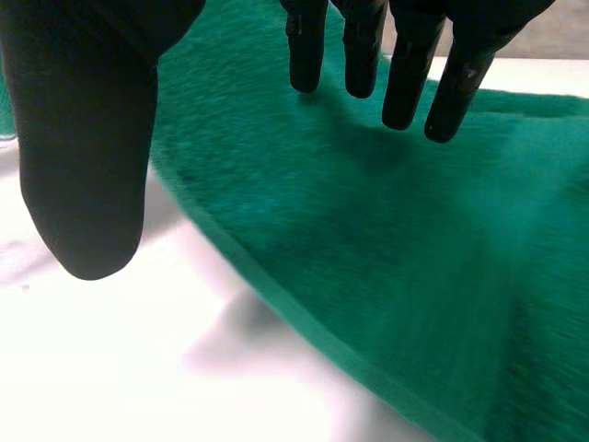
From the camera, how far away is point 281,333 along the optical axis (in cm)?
31.1

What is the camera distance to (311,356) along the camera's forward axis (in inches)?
11.49

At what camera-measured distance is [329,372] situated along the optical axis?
0.924 ft
